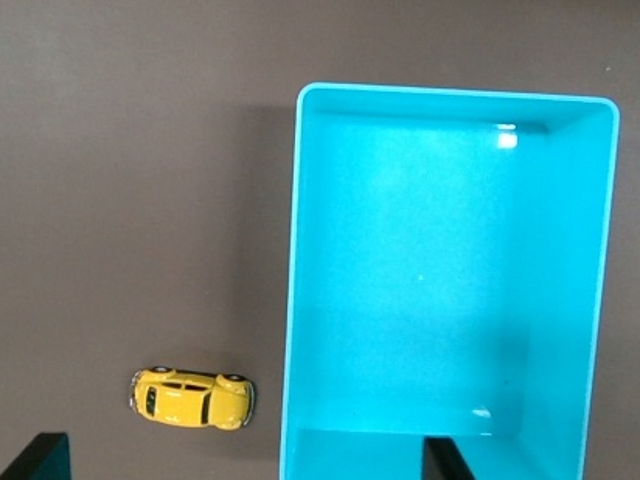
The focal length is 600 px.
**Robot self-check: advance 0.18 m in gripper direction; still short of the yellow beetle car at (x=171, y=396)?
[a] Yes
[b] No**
a

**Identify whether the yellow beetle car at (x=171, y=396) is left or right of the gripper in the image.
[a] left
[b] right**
a

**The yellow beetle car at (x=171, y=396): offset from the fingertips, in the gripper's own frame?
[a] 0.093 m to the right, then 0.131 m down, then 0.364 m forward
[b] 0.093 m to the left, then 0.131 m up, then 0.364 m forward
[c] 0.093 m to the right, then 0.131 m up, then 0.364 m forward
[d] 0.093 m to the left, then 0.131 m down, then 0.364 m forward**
d

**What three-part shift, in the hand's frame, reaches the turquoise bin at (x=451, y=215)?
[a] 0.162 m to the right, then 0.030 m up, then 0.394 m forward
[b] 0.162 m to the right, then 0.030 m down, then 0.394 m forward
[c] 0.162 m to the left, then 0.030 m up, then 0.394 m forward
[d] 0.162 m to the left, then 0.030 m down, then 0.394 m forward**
a

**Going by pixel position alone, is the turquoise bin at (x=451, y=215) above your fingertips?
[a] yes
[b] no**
a

